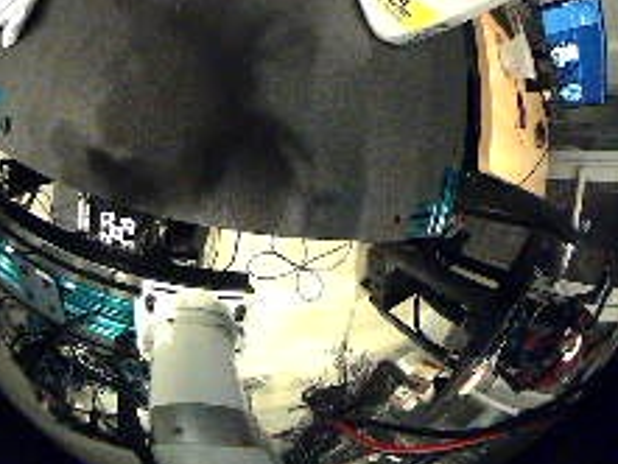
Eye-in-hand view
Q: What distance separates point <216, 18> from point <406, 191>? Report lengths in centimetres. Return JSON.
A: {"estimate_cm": 22.9}
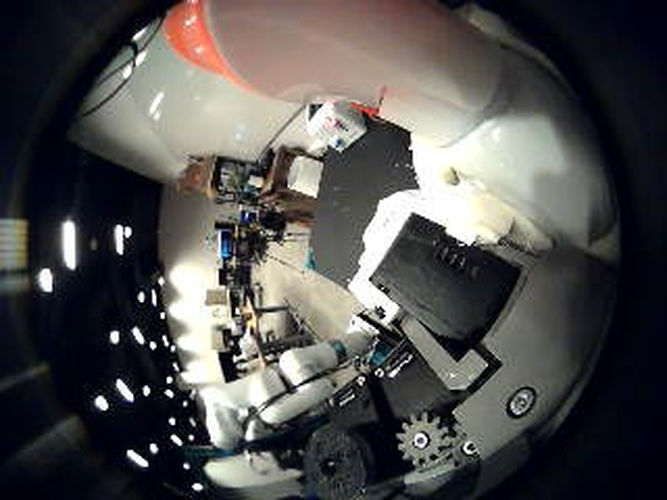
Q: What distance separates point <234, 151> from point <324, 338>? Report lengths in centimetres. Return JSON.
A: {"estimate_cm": 255.2}
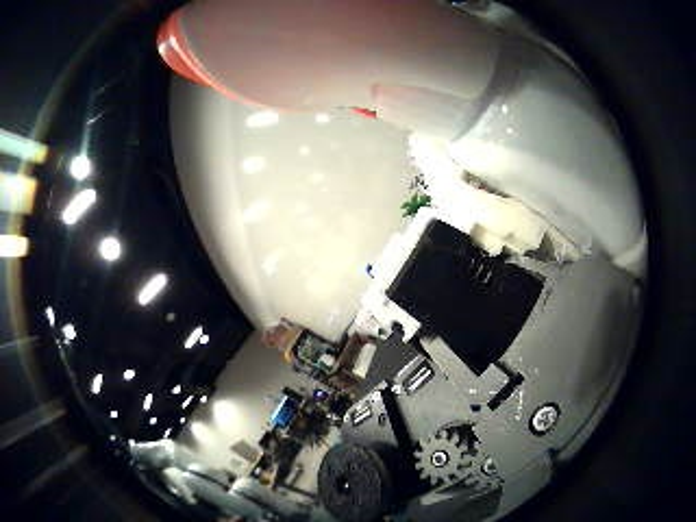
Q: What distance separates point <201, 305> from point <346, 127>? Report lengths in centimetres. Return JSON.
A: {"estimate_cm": 478.6}
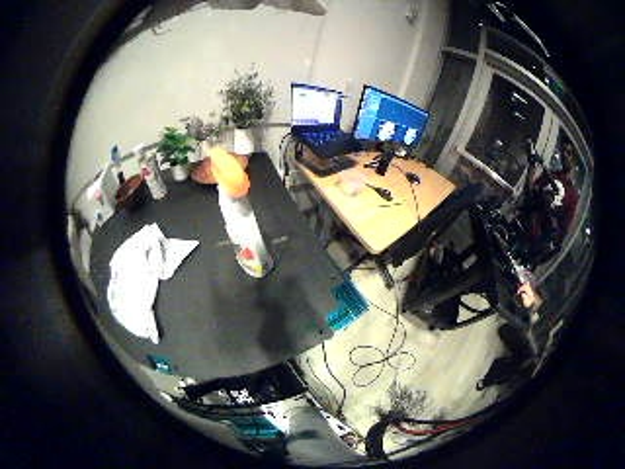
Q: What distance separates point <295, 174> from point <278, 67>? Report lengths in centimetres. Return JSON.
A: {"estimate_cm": 71.4}
